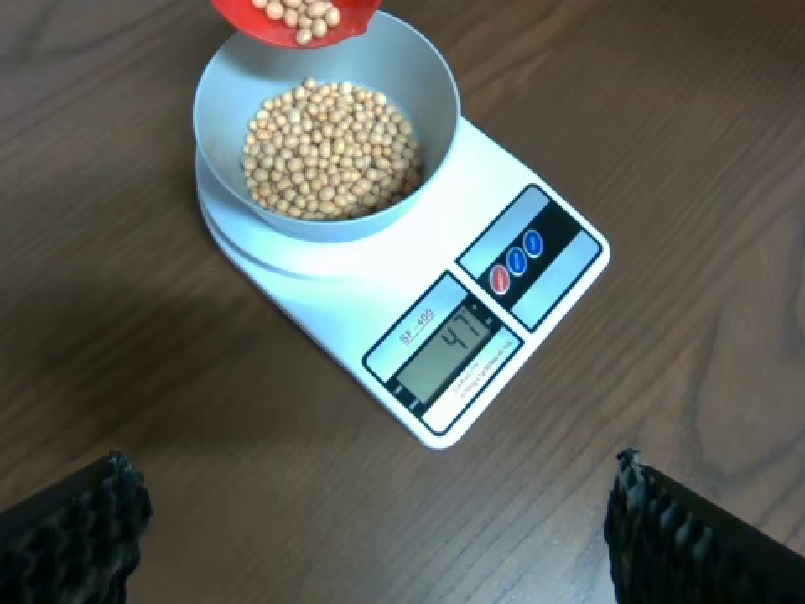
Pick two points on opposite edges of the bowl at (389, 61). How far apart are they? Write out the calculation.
True size ≈ 11.8 cm
Opposite edges: (198, 151), (459, 111)
Size in pixels = √((459 - 198)² + (151 - 111)²) = 264 px
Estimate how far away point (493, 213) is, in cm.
30.0
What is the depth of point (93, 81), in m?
0.35
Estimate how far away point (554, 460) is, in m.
0.28
